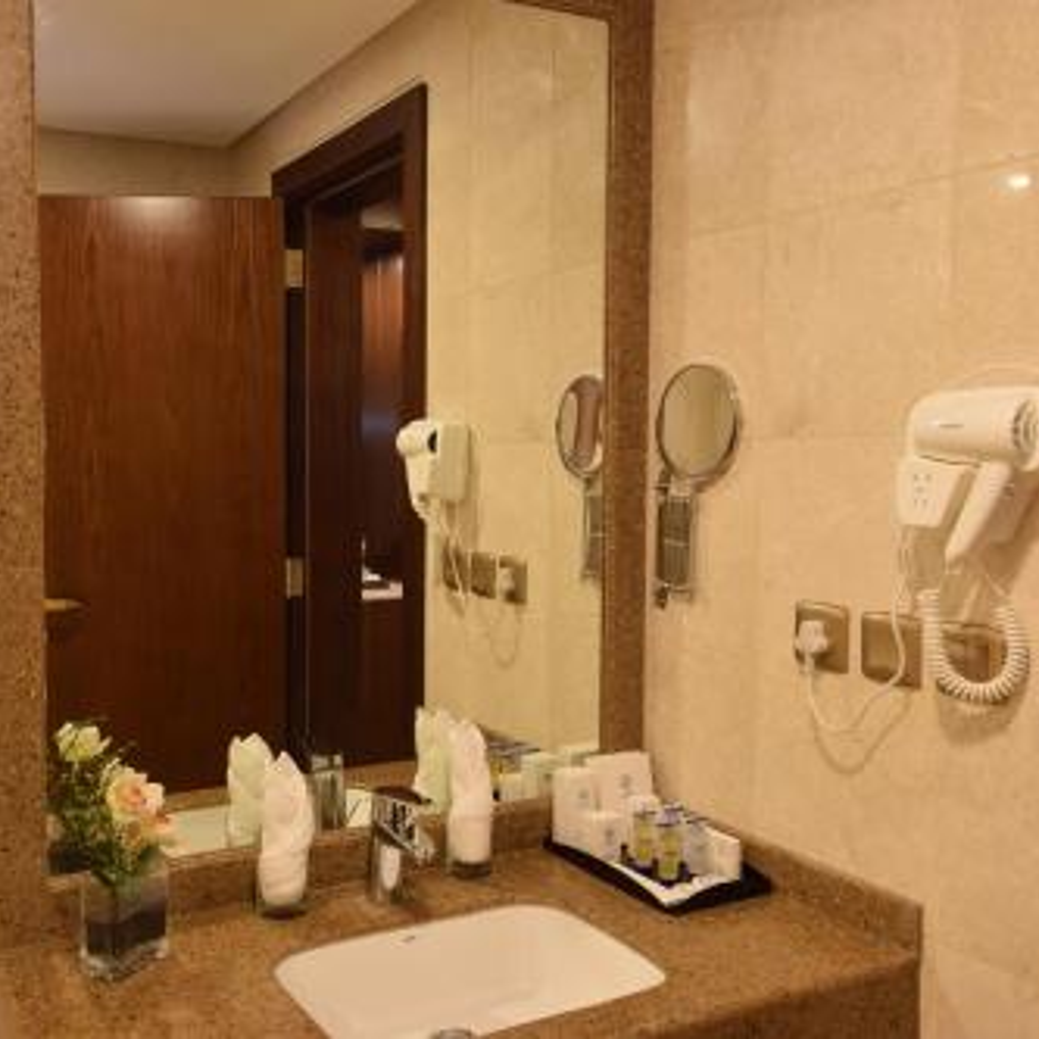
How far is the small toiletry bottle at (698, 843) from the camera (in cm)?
151.1
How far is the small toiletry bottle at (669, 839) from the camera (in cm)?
149.3
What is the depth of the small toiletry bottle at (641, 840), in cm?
152.6
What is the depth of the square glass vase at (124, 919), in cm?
122.5
